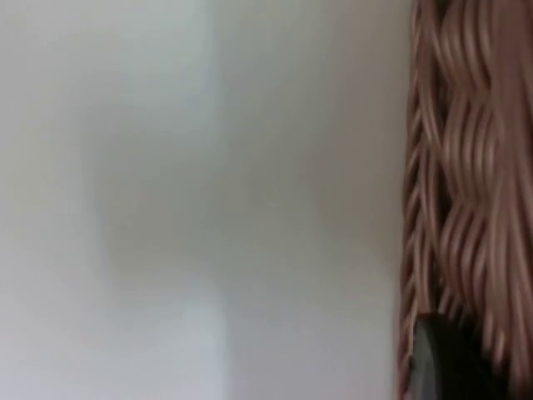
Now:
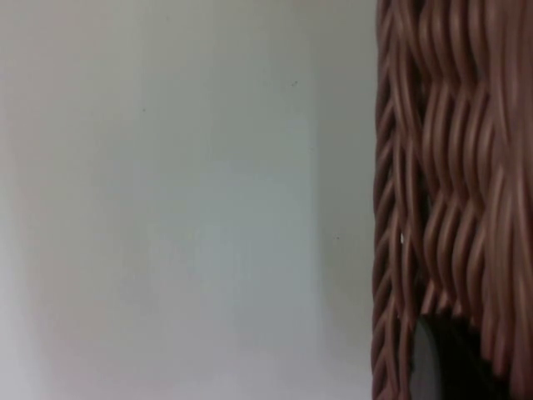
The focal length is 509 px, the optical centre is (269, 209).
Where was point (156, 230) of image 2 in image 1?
out of view
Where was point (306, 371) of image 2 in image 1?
out of view
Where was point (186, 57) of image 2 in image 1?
out of view
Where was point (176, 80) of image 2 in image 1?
out of view
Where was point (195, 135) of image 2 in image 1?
out of view
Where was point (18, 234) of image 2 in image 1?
out of view
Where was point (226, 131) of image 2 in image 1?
out of view
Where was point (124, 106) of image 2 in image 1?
out of view
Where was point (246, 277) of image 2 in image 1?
out of view
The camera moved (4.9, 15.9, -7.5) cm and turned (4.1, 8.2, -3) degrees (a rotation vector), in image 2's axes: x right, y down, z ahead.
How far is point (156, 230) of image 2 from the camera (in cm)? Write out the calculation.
In image 1: out of view, so can't triangulate
Estimated depth: about 24.2 cm
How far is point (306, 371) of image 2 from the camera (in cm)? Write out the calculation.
In image 1: out of view, so can't triangulate
Estimated depth: about 29.9 cm
